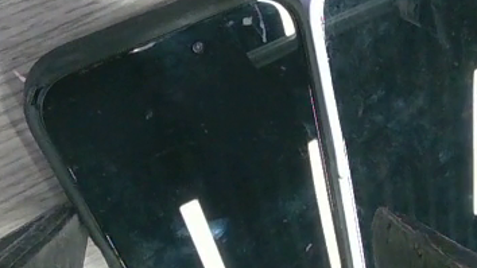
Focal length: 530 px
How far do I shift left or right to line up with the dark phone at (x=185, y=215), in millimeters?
13 left

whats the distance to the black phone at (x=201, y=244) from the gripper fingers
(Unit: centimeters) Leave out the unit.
1.7

